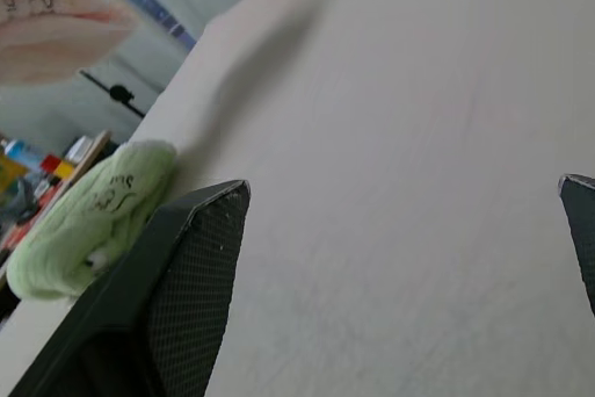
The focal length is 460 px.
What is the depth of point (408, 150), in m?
0.23
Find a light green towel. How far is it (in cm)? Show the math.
Pixel: (94, 224)
Edge pixels: (21, 298), (172, 147)
Size in the image = sqrt((172 - 21)^2 + (298 - 147)^2) = 214 px
Real size ≈ 19.0 cm
Distance = focal length * real size / size in the image = 460 * 19.0 / 214 = 40.8 cm
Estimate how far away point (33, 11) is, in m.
0.39
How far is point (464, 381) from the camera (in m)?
0.14
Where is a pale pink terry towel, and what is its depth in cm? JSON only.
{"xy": [58, 27], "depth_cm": 40.2}
